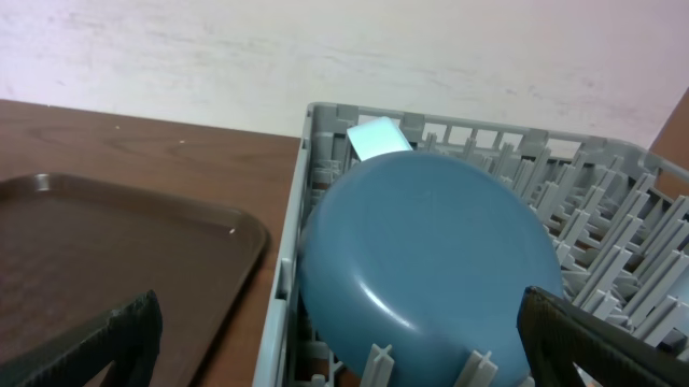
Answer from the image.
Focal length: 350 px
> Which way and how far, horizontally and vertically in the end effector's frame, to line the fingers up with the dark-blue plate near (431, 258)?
right by 55 millimetres / down by 57 millimetres
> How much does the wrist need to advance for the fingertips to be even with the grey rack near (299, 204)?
~164 millimetres
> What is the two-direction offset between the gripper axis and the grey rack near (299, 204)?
left by 32 millimetres / down by 47 millimetres
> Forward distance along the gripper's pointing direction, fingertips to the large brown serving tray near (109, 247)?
~203 millimetres
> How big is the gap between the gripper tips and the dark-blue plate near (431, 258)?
~134 millimetres
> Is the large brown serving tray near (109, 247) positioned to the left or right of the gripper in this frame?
left
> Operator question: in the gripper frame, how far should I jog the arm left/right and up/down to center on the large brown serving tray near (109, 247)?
left by 221 millimetres / down by 113 millimetres
